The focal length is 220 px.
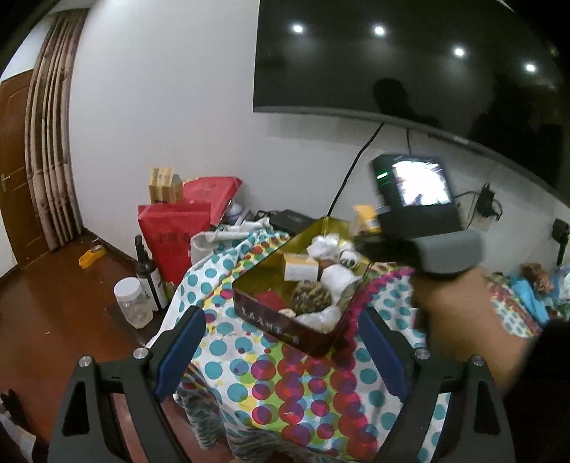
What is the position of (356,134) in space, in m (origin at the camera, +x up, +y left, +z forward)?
(0.278, -0.187, 0.474)

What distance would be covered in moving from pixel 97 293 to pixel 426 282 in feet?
5.374

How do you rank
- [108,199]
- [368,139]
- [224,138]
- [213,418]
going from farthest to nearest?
[108,199] > [224,138] > [368,139] > [213,418]

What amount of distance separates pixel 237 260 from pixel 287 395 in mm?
296

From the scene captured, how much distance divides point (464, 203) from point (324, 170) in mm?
396

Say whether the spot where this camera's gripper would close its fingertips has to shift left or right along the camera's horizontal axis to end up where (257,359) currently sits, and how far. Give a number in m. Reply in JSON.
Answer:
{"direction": "left", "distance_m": 0.031}

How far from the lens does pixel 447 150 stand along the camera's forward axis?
1.260 feet

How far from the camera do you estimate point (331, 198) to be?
578 mm

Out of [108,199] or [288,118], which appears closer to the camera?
[288,118]

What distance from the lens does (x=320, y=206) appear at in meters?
0.600

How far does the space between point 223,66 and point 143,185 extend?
2.240 ft

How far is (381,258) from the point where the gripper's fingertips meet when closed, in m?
0.111

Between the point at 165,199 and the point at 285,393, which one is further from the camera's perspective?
the point at 165,199

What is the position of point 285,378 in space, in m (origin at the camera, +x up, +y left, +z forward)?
(-0.160, -0.006, 0.229)

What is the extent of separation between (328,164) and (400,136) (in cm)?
20.5

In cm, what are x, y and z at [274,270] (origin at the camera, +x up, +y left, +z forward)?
(-4.4, 1.3, 39.4)

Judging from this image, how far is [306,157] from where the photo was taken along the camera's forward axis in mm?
553

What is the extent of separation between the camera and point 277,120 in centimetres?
53.4

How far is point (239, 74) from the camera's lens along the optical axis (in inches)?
19.46

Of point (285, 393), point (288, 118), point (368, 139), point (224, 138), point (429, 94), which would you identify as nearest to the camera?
point (285, 393)

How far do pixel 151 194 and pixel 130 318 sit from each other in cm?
31.8

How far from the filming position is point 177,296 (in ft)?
1.359

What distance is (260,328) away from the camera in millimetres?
291

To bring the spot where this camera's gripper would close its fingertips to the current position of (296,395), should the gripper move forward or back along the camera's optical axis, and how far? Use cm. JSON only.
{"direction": "forward", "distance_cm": 7.8}

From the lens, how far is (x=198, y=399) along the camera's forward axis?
0.291 m

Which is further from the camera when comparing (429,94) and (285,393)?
(429,94)

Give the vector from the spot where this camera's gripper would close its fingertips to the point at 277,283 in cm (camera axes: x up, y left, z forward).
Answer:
(-3.2, 0.7, 25.4)
